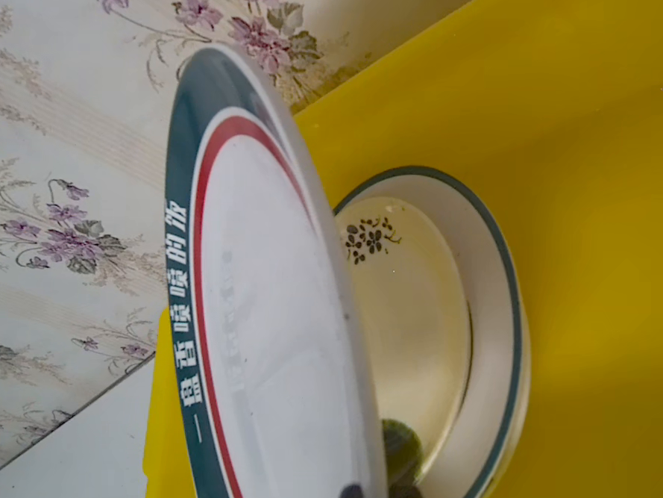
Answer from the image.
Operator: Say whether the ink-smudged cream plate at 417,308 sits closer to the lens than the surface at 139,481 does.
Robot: yes
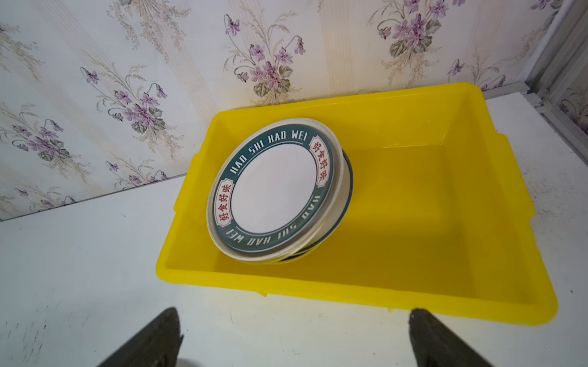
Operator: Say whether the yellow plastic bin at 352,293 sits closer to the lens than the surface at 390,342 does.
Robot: yes
